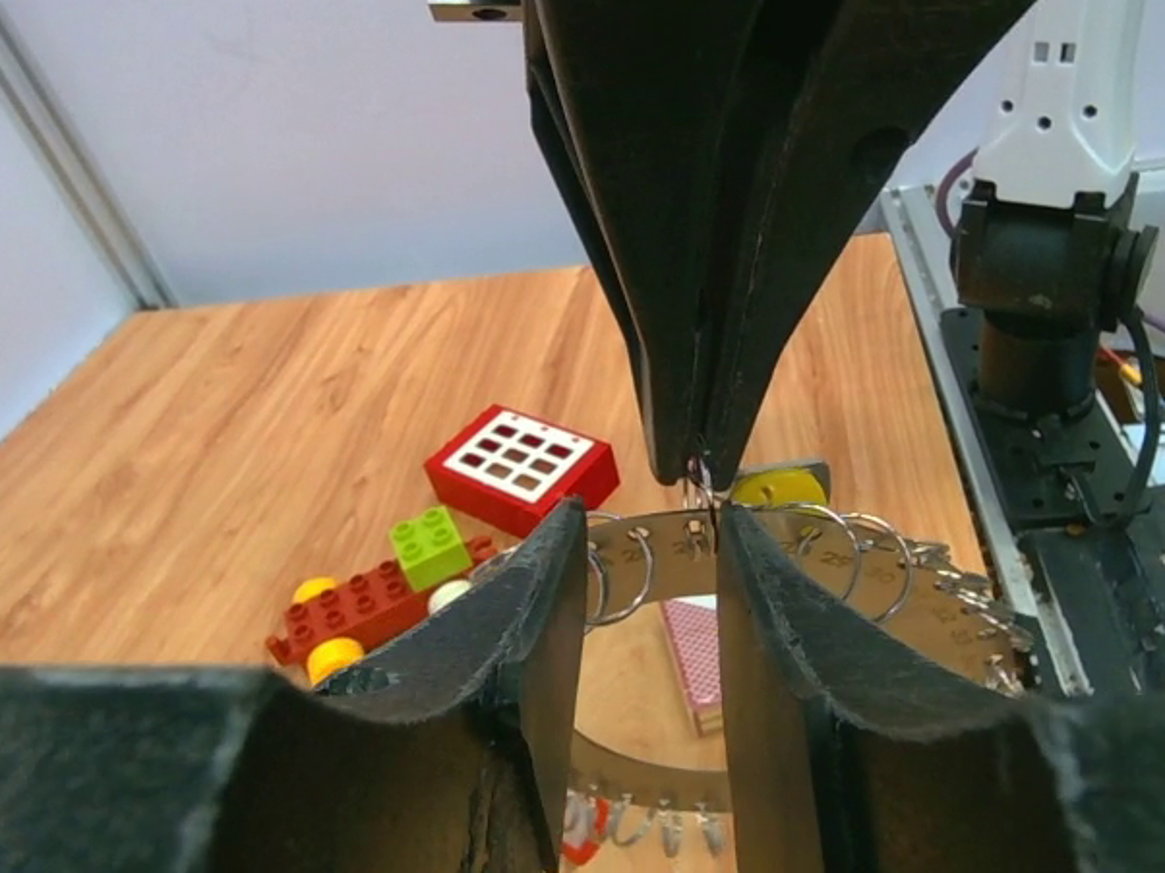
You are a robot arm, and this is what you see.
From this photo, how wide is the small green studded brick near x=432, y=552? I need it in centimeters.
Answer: ~3.2 cm
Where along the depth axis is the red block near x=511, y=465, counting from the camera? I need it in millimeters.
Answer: ~480 mm
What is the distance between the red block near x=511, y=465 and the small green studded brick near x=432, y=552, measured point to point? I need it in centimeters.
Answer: ~7.9 cm
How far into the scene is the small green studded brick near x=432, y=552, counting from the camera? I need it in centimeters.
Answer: ~41.9 cm
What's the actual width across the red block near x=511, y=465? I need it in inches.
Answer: ~2.8 in
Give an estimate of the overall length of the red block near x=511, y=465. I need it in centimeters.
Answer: ~10.0 cm
